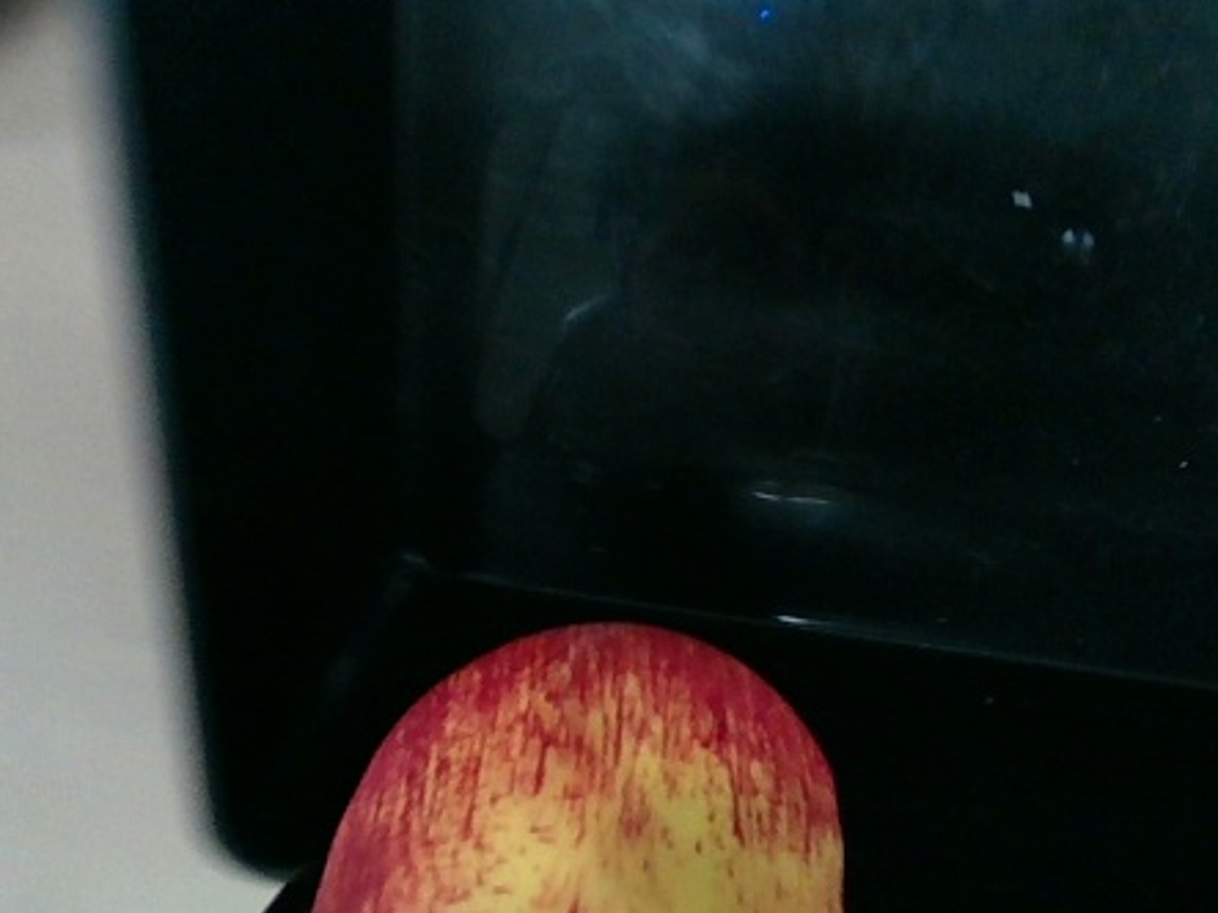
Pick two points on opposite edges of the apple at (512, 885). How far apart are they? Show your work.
Actual size ≈ 6.2 cm
Edge pixels: (323, 885), (839, 885)
Apparent size = 839 - 323 = 516 px
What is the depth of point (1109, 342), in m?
0.243
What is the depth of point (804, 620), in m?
0.290
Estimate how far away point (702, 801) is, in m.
0.127
